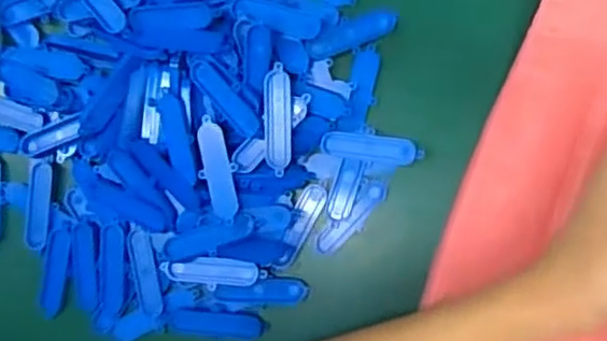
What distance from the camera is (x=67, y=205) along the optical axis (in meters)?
0.42

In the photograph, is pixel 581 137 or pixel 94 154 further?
pixel 94 154

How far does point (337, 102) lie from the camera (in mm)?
390

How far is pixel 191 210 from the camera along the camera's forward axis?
0.40 metres

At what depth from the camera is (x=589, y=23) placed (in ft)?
1.20

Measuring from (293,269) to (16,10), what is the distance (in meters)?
0.23

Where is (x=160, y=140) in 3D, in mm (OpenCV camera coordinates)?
(-81, -17, 395)

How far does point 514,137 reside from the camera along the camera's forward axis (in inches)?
14.95

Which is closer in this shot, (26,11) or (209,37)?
(209,37)

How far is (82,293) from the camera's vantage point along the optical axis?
1.365ft

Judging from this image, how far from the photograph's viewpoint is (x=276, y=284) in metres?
0.40

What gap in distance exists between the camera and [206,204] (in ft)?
1.29

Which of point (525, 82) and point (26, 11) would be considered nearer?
point (525, 82)

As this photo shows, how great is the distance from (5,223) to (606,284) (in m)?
0.34

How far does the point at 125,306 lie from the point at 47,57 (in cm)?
16.0

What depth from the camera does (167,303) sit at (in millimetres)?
404

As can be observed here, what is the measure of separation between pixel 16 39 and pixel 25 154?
7.3 centimetres

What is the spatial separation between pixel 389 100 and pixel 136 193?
0.510 feet

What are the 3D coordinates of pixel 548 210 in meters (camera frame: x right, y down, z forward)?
(0.133, 0.022, 0.375)

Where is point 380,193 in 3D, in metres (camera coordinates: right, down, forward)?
(0.044, 0.013, 0.398)

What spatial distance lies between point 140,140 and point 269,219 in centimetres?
8.7
